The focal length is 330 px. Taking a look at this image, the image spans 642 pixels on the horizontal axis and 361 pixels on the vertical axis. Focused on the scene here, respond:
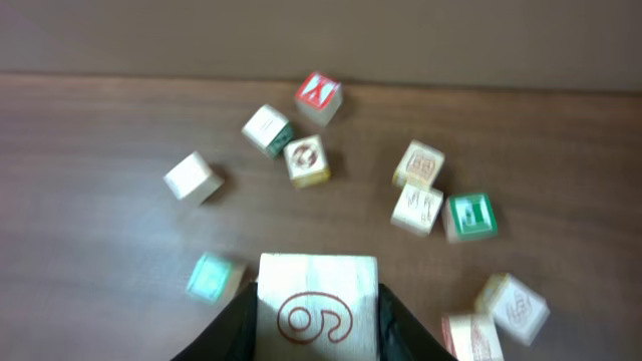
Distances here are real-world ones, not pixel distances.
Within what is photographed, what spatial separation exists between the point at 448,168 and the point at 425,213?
0.061m

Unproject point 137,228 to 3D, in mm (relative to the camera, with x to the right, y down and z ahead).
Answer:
(-173, 47, 312)

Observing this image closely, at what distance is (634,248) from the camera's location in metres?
0.252

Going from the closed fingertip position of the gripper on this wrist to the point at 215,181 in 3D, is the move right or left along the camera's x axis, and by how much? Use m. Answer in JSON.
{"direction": "left", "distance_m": 0.093}

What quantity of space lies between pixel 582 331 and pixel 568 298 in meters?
0.024

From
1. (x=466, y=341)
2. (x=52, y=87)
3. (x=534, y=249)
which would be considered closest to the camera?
(x=466, y=341)

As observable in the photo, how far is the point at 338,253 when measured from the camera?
0.919 feet

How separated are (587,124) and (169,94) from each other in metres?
0.406

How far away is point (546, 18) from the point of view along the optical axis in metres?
0.225

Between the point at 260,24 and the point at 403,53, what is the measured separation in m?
0.124

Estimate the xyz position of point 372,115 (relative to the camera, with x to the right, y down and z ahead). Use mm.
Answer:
(53, -61, 311)

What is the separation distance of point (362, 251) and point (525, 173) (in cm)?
15.5

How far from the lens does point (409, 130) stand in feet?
0.991

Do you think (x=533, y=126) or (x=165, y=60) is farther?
(x=165, y=60)

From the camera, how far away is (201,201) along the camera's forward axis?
0.305 m

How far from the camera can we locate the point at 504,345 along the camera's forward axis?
0.805 feet

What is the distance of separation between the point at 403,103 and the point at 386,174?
0.073 metres

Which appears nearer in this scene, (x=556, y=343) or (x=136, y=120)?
(x=556, y=343)

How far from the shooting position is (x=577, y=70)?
0.271 meters

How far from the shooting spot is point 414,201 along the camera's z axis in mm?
254

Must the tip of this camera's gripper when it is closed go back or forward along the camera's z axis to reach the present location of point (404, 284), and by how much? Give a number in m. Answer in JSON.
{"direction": "forward", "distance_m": 0.172}

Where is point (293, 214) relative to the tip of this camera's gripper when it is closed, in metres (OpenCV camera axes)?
(-0.022, -0.004, 0.200)

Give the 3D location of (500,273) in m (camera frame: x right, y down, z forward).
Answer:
(0.146, 0.075, 0.259)

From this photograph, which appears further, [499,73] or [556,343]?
[499,73]

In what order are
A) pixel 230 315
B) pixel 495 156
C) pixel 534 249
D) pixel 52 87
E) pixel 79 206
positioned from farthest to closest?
1. pixel 52 87
2. pixel 79 206
3. pixel 495 156
4. pixel 534 249
5. pixel 230 315

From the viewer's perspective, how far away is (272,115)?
29.0 cm

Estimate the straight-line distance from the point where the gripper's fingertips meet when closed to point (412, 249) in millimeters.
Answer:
197
